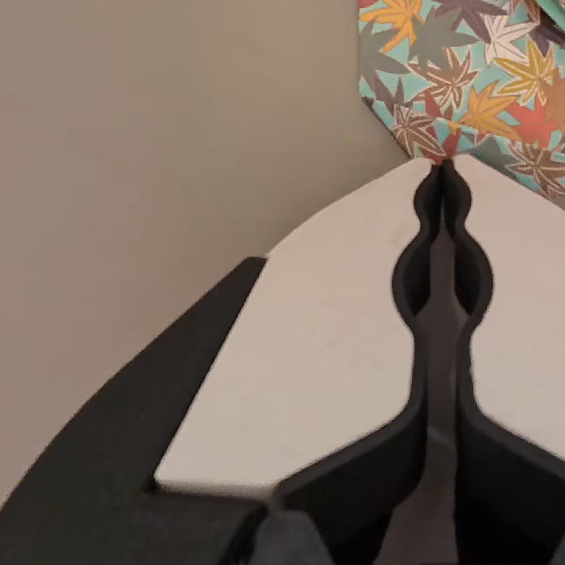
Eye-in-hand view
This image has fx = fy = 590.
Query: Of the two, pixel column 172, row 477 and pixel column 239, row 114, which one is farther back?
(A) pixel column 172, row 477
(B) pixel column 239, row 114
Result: B
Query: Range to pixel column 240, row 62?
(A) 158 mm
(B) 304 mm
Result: A
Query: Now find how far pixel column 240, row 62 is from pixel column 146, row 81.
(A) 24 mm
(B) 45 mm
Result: A
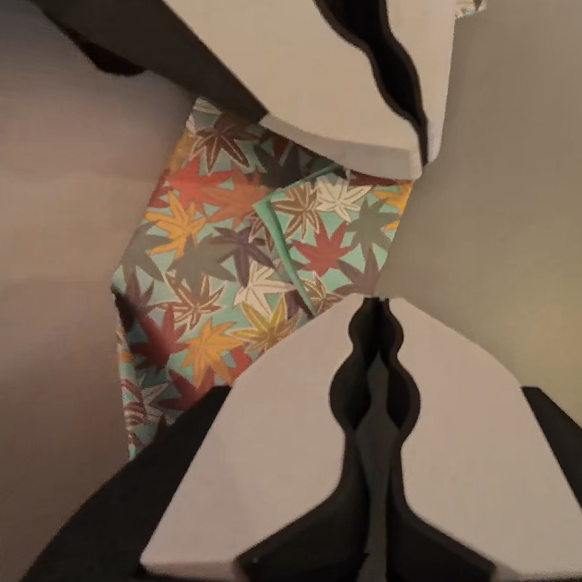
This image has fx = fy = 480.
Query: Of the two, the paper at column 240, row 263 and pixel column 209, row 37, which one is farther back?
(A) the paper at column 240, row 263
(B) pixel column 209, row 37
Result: A
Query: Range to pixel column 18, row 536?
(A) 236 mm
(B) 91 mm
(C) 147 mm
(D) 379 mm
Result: C
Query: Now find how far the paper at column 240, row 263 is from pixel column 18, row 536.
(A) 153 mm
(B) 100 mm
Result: B
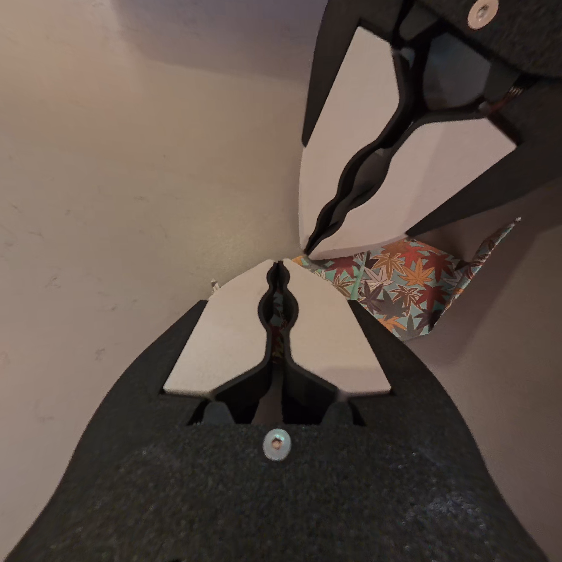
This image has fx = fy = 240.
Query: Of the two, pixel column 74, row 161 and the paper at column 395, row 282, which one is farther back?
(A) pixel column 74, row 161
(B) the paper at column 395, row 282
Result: A
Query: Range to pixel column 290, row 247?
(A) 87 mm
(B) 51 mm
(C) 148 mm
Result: C
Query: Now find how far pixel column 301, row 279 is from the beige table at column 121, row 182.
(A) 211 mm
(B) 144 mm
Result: B
